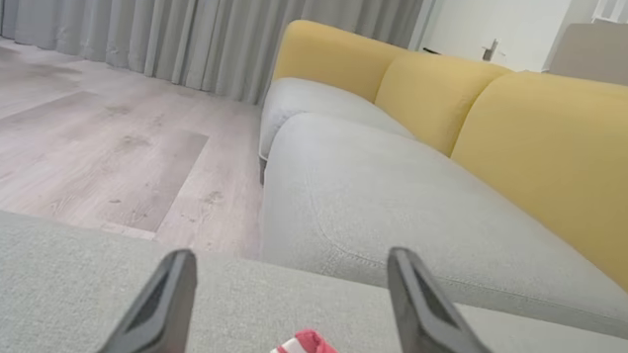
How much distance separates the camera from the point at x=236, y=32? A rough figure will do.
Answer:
Approximately 12 feet.
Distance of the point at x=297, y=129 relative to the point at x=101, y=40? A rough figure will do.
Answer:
Approximately 9 feet.
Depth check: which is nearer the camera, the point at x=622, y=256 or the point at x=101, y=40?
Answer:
The point at x=622, y=256.
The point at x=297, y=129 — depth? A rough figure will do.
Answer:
Approximately 5 feet.
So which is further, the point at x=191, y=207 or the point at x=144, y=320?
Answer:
The point at x=191, y=207.
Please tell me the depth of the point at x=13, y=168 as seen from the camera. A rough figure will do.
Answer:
Approximately 4 feet.
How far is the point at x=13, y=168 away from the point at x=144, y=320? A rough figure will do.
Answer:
Approximately 5 feet.
